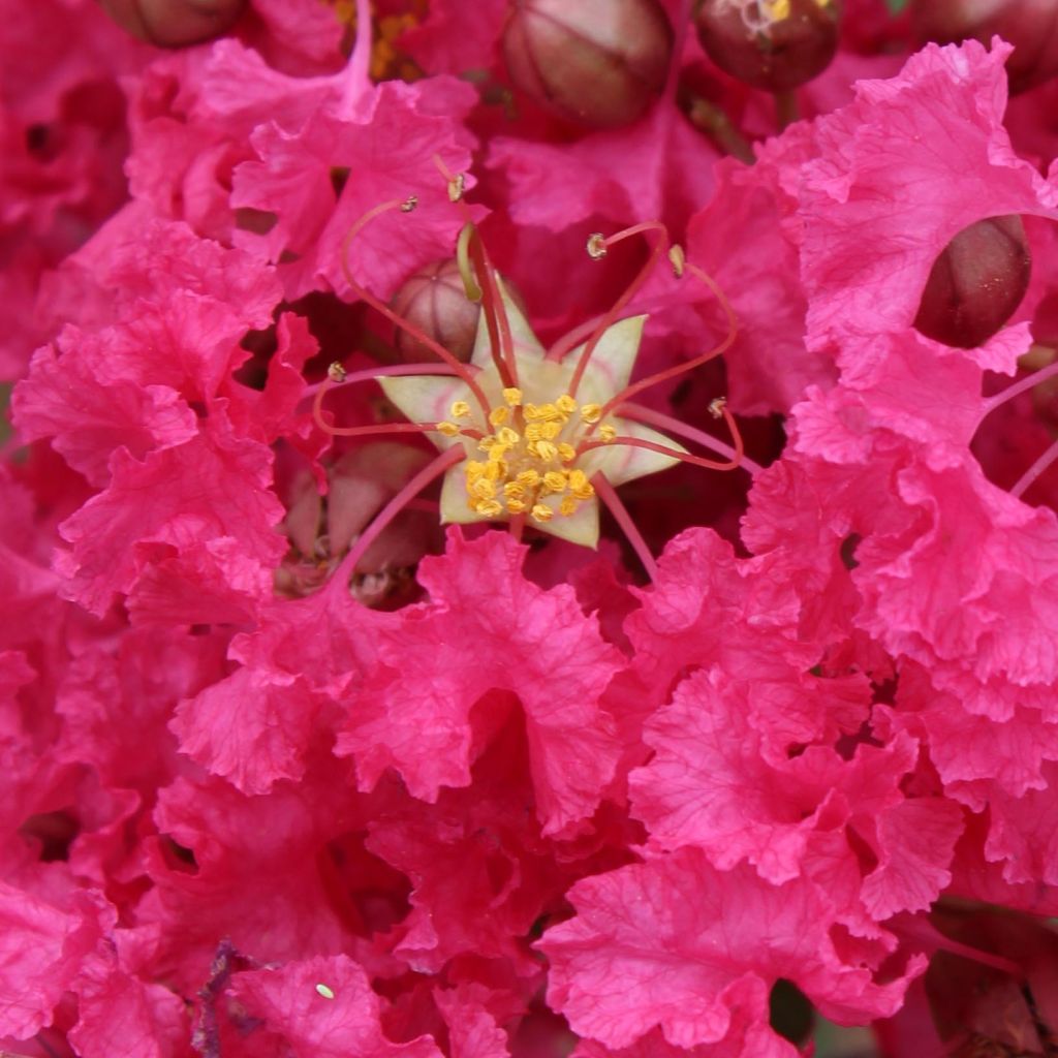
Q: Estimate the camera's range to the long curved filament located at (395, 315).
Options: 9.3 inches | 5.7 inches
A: 5.7 inches
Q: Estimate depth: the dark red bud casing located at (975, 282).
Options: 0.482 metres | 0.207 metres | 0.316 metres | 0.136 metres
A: 0.136 metres
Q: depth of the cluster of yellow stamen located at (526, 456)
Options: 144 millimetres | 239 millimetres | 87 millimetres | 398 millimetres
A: 144 millimetres
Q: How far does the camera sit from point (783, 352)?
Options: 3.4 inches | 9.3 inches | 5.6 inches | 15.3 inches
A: 5.6 inches
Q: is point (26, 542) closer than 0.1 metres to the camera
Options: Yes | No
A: No
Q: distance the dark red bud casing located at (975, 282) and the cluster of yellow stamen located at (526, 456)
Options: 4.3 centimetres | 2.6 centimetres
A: 2.6 centimetres
